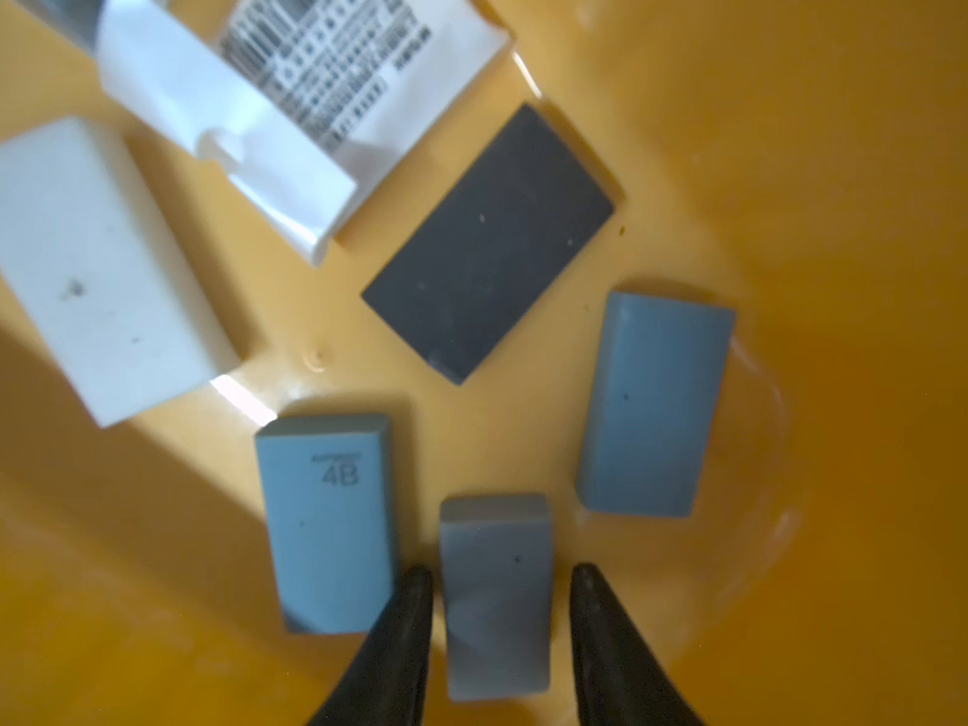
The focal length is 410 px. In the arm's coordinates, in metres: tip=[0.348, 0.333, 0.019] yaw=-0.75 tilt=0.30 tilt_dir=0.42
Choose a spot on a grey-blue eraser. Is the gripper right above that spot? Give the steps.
Grey-blue eraser: at (495, 598)
Where the gripper would land: (493, 592)
Gap right in the image ≈ 0.000 m
Gap up in the image ≈ 0.004 m
Image right, in the arm's axes = (cos(yaw), sin(yaw)) = (cos(-0.75), sin(-0.75)) = (0.732, -0.682)
Image up, in the arm's axes = (-sin(yaw), cos(yaw)) = (0.682, 0.732)
Move = gap right * image right + gap up * image up = 0.000 * (0.732, -0.682) + 0.004 * (0.682, 0.732) = (0.003, 0.003) m
Target = tip + move = (0.348, 0.333) + (0.003, 0.003) = (0.351, 0.336) m
Length of the move = sqrt(0.003^2 + 0.003^2) = 0.004 m
Lined up (within 0.02 m)? 0.004 < 0.02, so yes
